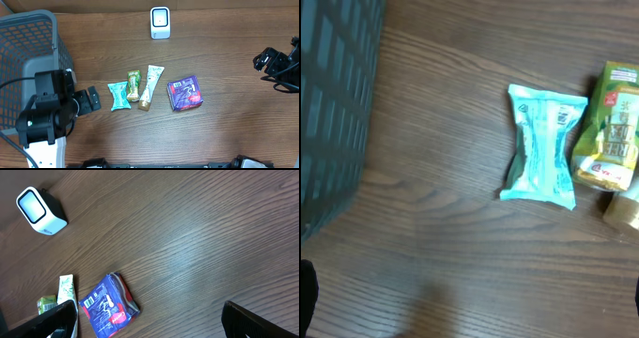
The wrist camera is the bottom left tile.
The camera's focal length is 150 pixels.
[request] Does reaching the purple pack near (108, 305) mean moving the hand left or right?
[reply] left
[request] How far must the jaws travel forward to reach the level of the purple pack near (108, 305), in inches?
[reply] 8.0
